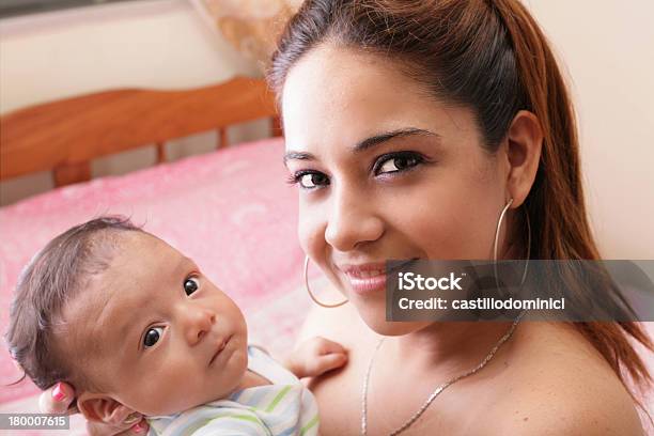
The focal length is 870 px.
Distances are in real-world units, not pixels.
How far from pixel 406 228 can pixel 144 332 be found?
9.4 inches

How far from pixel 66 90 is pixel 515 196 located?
50.2 inches

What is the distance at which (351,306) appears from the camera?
1037 mm

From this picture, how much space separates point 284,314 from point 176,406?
2.43ft

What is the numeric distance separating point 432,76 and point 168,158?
1.38 meters

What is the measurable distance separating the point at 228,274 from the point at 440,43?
3.03 ft

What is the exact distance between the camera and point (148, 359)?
28.7 inches

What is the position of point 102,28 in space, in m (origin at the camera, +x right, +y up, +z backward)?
(-0.47, 0.40, -1.82)

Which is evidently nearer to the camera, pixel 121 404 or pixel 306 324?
pixel 121 404

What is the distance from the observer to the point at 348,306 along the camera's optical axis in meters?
1.04

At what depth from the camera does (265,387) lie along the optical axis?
0.82 m

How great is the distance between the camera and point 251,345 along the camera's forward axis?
3.03 ft

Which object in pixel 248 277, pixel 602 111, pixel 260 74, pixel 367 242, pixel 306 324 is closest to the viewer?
pixel 367 242

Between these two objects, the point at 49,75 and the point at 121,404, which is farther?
the point at 49,75

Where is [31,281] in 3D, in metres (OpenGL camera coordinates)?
(-0.24, -0.05, -0.70)

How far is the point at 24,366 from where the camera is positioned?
27.7 inches

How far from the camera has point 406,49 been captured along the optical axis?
0.72 m

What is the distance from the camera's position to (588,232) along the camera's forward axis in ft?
2.69

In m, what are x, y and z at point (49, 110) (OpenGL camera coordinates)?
(-0.56, 0.22, -1.74)

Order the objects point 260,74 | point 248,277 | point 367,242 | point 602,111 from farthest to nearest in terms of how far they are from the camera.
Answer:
point 260,74 → point 248,277 → point 602,111 → point 367,242

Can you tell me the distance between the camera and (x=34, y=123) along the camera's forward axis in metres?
1.73

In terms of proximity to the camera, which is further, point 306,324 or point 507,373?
point 306,324

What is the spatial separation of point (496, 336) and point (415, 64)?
0.27m
